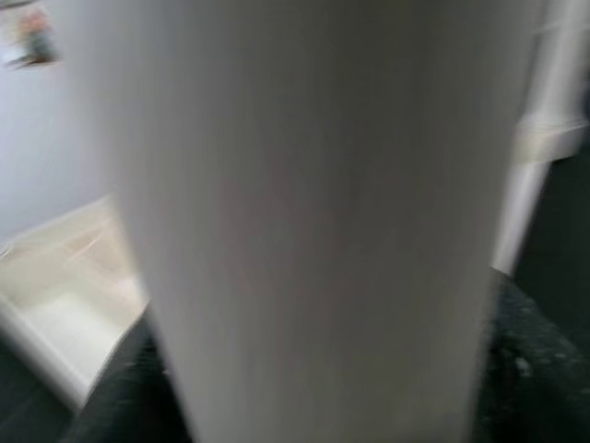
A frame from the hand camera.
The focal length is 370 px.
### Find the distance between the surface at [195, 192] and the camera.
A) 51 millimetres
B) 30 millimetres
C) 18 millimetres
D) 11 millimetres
A

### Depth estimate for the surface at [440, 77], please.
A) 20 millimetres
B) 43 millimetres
B

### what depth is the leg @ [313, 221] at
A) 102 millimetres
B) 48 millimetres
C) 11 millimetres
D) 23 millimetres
B

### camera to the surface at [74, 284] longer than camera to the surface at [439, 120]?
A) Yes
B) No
A

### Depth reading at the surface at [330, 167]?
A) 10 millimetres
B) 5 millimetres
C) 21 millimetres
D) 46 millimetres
D

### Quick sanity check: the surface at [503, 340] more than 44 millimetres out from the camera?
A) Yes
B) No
A

